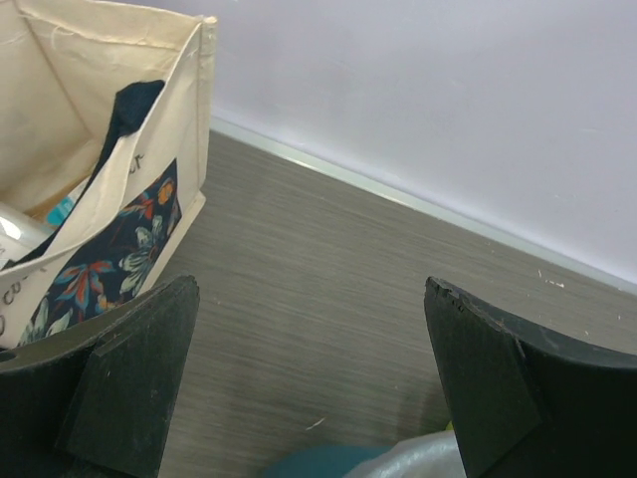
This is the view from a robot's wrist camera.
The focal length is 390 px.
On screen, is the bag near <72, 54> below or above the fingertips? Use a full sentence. The bag near <72, 54> appears above the fingertips in the frame.
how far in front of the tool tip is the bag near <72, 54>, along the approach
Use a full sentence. The fingertips would draw level with the bag near <72, 54> after a forward move of 21.3 cm.
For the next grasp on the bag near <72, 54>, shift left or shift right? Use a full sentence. To reach the bag near <72, 54>, the hand has to go left.
